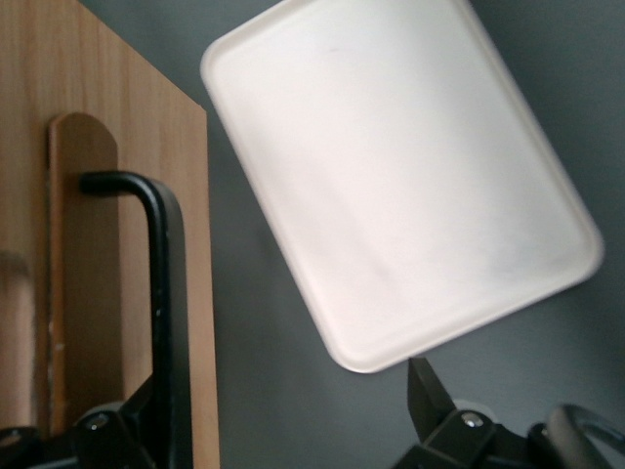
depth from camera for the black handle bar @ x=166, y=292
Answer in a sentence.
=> The camera depth at the black handle bar @ x=166, y=292 is 12.3cm.
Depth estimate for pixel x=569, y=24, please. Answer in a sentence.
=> Seen from the camera, pixel x=569, y=24 lies at a depth of 35.4cm.
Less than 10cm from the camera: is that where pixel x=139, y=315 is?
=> nope
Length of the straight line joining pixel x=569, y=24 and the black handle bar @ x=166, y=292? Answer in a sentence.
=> The distance of pixel x=569, y=24 from the black handle bar @ x=166, y=292 is about 43.0cm.
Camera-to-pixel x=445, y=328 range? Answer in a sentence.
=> The camera is separated from pixel x=445, y=328 by 36.6cm.
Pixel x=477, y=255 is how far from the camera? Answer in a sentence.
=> From the lens, pixel x=477, y=255 is about 36.3cm away.
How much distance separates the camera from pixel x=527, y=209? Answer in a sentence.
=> In camera coordinates, pixel x=527, y=209 has a depth of 35.6cm.
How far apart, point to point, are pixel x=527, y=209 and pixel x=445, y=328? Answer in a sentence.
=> Taking depth into account, pixel x=527, y=209 and pixel x=445, y=328 are 13.8cm apart.
